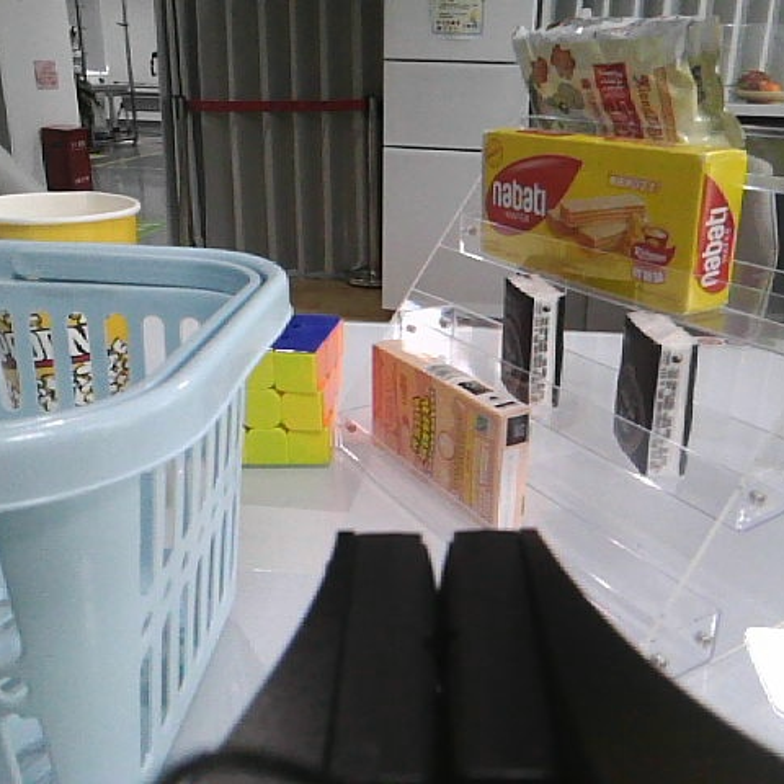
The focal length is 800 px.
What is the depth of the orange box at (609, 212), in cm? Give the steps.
Real span ≈ 8.9 cm
Opposite edges: (602, 289), (616, 141)
Apparent span = √((616 − 602)² + (289 − 141)²) = 149 px
Depth = focal length × real span ÷ apparent span = 800 × 8.9 ÷ 149 = 47.8 cm
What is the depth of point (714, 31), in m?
0.473
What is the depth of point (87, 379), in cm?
41.4
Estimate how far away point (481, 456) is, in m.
0.492
